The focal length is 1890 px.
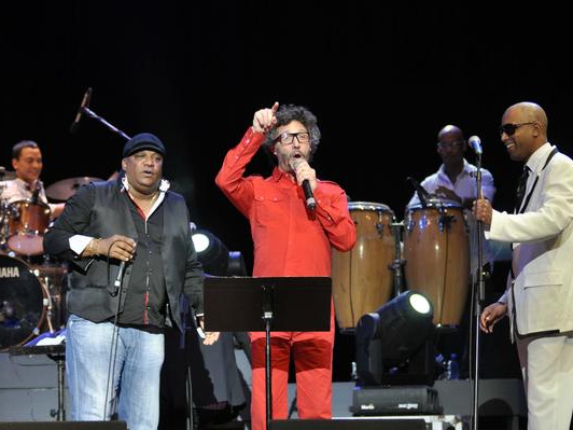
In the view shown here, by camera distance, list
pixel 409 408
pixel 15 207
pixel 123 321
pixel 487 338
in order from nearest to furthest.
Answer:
1. pixel 123 321
2. pixel 409 408
3. pixel 487 338
4. pixel 15 207

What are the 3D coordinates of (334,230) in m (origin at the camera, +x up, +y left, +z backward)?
(-0.07, -0.23, -9.26)

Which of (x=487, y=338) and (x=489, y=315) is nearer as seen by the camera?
(x=489, y=315)

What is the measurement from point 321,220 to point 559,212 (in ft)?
3.87

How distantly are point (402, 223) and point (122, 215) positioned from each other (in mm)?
5681

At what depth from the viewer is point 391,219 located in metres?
14.9

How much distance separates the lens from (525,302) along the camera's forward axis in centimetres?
957

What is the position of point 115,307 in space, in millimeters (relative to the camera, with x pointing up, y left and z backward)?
(-444, 819, -9080)

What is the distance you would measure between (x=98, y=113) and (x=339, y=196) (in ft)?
30.9

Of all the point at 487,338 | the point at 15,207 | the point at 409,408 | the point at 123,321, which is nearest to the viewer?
the point at 123,321

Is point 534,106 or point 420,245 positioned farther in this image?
point 420,245

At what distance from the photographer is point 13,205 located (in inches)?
673

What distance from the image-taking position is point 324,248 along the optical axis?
9.43 meters

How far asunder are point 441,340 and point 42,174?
6.00 m

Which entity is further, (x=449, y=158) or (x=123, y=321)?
(x=449, y=158)

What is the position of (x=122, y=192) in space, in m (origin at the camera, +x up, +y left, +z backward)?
(0.12, 0.84, -9.64)

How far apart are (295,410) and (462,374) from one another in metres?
1.69

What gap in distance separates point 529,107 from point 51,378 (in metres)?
4.80

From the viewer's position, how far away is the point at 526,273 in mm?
9715

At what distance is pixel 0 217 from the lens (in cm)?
1709

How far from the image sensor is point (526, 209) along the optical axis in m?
9.93

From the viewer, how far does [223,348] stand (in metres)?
12.7

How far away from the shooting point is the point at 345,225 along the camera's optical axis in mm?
9288
